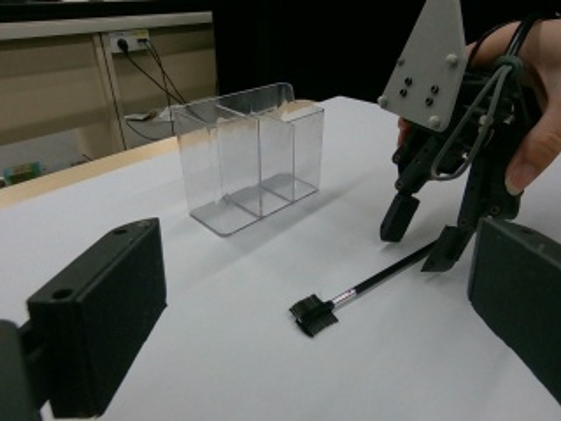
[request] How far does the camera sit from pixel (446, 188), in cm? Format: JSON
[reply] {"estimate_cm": 40.9}
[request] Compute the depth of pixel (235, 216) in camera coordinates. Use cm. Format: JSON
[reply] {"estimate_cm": 32.5}
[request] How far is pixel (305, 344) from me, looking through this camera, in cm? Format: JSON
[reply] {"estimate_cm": 23.0}
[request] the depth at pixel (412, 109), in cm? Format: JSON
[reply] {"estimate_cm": 24.0}
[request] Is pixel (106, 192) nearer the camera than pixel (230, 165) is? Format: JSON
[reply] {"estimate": false}
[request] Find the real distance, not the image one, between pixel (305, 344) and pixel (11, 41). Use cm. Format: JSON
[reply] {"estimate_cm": 158.8}
